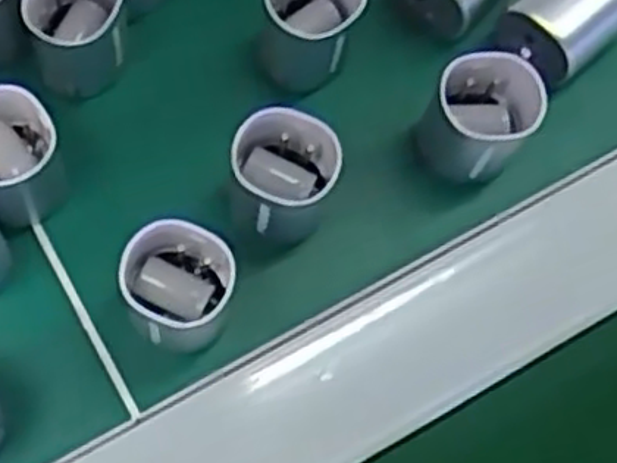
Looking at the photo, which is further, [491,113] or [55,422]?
[491,113]

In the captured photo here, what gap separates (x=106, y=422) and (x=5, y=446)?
29 millimetres

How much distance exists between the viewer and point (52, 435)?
27.4cm

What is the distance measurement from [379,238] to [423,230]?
1.4cm

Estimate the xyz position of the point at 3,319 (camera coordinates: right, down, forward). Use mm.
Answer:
(-90, 26, 286)

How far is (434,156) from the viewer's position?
1.046 ft

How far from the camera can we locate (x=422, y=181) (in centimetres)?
31.8

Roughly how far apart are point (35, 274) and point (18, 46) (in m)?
0.074

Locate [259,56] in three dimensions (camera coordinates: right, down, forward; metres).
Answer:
(-0.016, -0.056, 0.315)

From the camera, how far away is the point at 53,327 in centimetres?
28.6

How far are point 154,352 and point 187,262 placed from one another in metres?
0.029

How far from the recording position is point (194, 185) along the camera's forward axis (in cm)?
30.7

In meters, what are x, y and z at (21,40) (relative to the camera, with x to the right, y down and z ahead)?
(-0.091, -0.061, 0.306)

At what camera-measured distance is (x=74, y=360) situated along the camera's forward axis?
28.3 cm

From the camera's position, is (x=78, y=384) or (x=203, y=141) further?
(x=203, y=141)

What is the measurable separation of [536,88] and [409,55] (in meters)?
0.053

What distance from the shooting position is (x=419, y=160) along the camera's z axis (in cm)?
32.0

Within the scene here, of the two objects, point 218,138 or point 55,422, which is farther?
point 218,138

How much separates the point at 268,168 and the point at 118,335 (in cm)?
6.7

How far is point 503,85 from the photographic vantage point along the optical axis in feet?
0.993

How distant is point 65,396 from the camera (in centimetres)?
27.8
